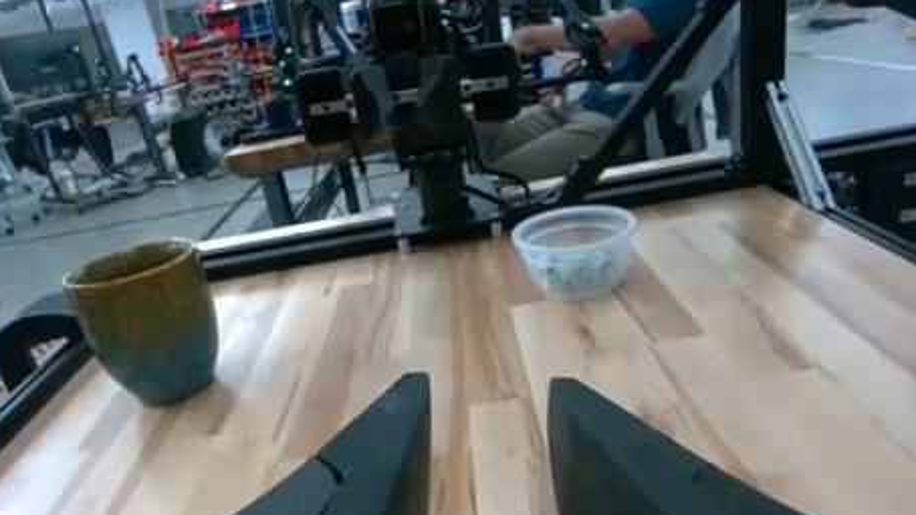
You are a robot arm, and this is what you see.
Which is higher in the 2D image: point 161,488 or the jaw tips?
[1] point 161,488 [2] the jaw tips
[2]
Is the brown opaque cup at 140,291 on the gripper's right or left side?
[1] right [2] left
[2]
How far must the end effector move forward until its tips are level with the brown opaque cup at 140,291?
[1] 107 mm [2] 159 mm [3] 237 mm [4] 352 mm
[4]
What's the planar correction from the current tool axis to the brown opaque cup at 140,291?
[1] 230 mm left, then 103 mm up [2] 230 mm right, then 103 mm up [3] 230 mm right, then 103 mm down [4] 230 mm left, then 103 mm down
[4]
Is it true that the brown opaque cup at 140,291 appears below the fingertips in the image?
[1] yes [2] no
[2]
